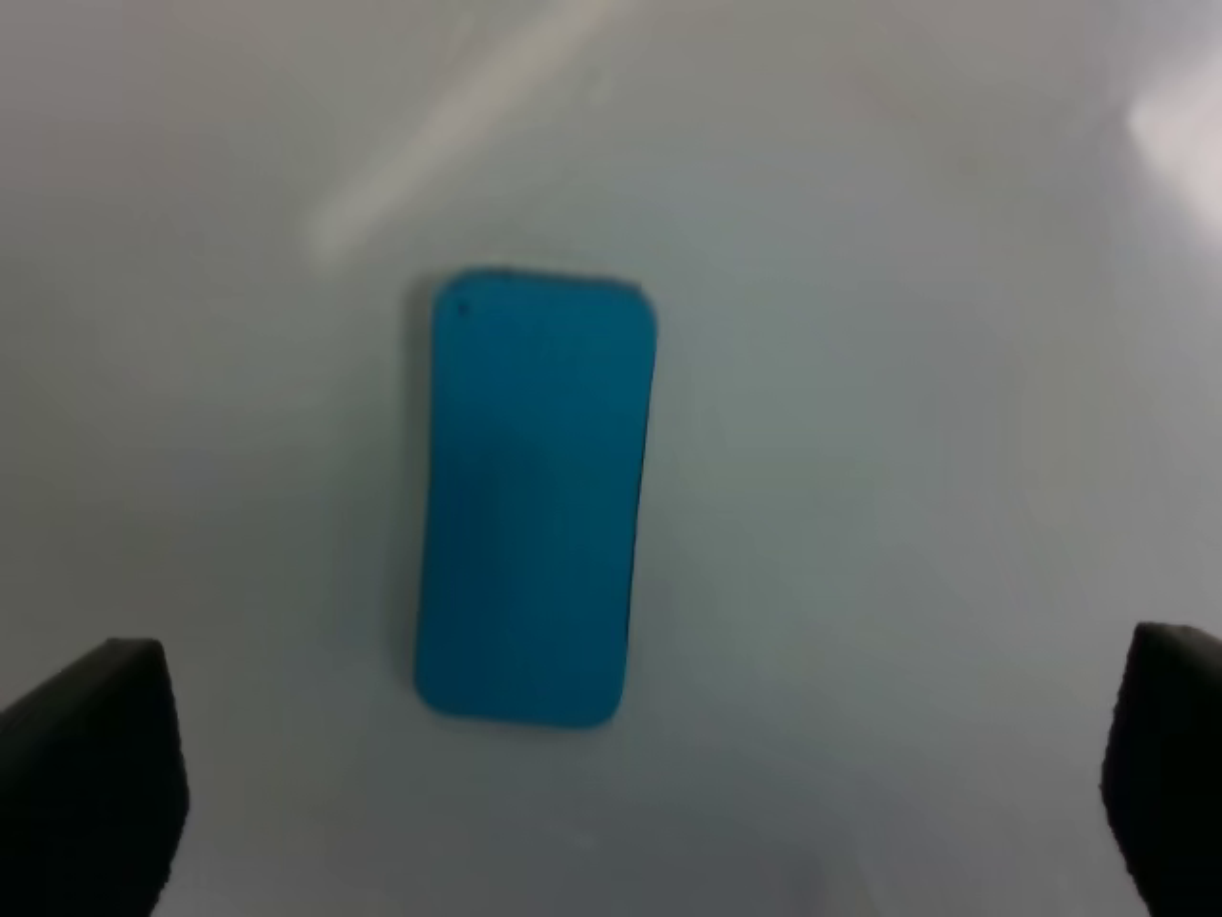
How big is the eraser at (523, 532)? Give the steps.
True size ≈ 10.2 cm
Edge pixels: (506, 720), (548, 273)
Size in the image = √((548 − 506)² + (720 − 273)²) = 449 px
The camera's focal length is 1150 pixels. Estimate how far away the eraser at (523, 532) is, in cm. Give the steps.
Distance from the camera = focal length × true size / size in the image = 1150 × 10.2 / 449 = 26.1 cm
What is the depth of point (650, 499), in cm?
26.6
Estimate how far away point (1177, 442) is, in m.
0.261
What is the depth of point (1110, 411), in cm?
26.0
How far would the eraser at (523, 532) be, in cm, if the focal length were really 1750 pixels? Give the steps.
Distance from the camera = focal length × true size / size in the image = 1750 × 10.2 / 449 = 39.8 cm
